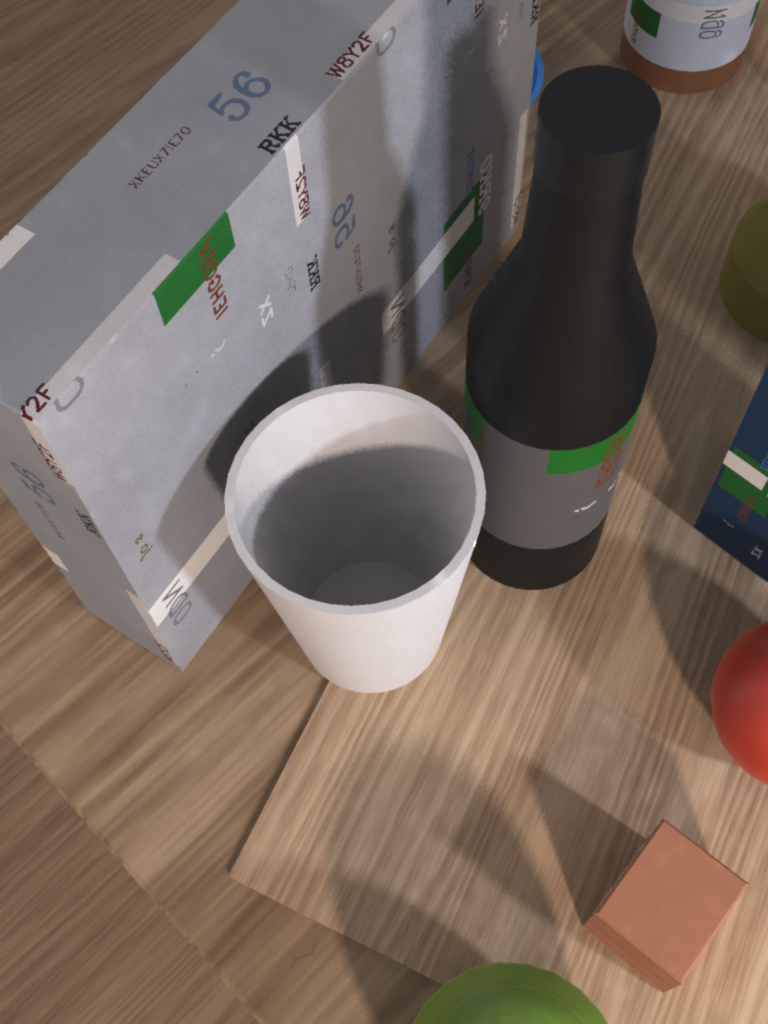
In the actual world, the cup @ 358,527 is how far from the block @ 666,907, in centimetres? 17.9
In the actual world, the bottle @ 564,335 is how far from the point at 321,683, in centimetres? 19.3
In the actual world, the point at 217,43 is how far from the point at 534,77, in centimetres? 26.5
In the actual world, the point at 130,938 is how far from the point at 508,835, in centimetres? 74.9
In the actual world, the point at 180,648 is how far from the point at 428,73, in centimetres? 23.3
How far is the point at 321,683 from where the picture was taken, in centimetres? 46.2
